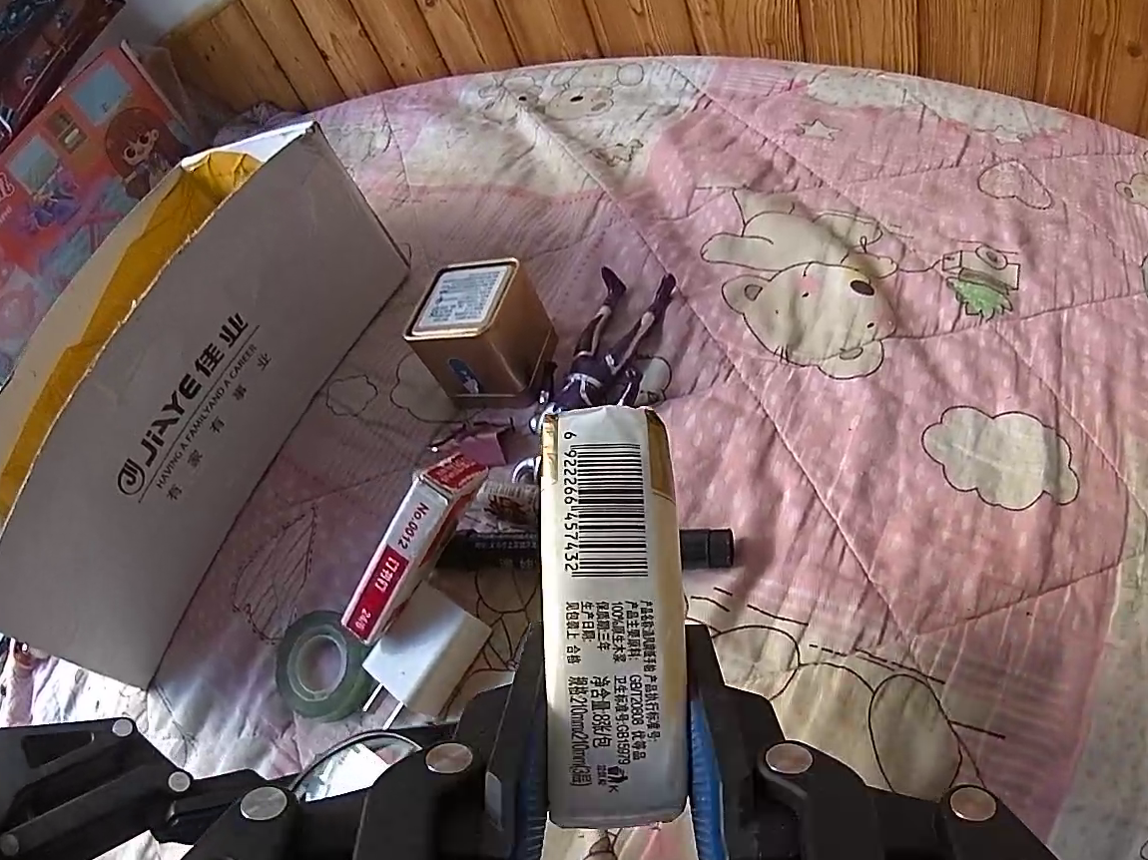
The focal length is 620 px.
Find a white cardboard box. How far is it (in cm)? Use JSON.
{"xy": [164, 380], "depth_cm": 23.0}
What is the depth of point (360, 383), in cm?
31.5
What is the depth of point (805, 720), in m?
0.179
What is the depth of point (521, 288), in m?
0.256
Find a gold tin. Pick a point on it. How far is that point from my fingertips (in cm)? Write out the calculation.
Where the fingertips would meet: pixel (620, 652), depth ~ 12.9 cm
Gold tin: pixel (479, 330), depth ~ 23.8 cm
Ahead = object depth - fingertip depth = 23.8 - 12.9 = 10.9 cm
Right of the fingertips ~ -5.6 cm
Down from the fingertips ~ -9.8 cm
Total distance = sqrt(ahead**2 + right**2 + down**2) = sqrt(10.9**2 + (-5.6)**2 + (-9.8)**2) = 15.7 cm
